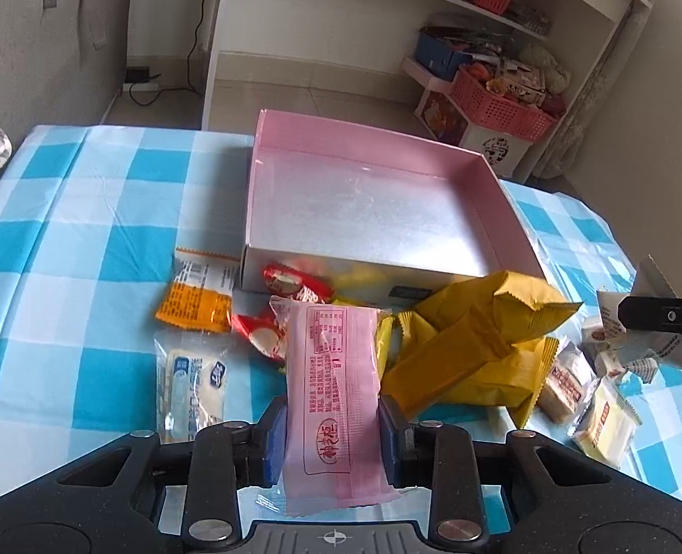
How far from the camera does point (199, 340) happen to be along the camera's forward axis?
254mm

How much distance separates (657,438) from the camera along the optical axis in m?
0.315

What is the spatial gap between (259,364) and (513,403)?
17.0 cm

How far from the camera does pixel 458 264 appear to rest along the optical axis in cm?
38.4

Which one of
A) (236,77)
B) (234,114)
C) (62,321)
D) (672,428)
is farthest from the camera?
(236,77)

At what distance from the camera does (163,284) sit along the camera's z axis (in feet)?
0.933

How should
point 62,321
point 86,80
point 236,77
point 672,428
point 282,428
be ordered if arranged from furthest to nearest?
point 236,77 > point 86,80 > point 672,428 > point 62,321 > point 282,428

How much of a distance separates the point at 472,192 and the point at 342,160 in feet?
0.495

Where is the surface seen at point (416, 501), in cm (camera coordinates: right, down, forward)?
(4.6, 13.4, 22.6)

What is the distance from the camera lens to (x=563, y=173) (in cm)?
120.5

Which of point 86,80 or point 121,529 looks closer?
point 121,529

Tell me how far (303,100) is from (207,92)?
443 millimetres

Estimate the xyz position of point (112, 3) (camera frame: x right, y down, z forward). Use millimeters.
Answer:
(-480, -595, 672)

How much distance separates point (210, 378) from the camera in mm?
237

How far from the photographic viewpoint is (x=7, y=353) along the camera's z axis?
209mm

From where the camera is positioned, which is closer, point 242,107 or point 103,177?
point 103,177

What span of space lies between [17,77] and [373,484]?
1.817ft

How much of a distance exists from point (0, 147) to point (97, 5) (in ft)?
1.663

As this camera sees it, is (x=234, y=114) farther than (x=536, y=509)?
Yes

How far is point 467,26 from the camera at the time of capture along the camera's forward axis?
45.52 inches

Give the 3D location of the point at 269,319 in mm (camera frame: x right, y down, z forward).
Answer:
(-47, 27, 274)

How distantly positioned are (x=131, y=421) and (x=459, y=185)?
414mm

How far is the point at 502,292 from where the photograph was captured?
0.228 meters
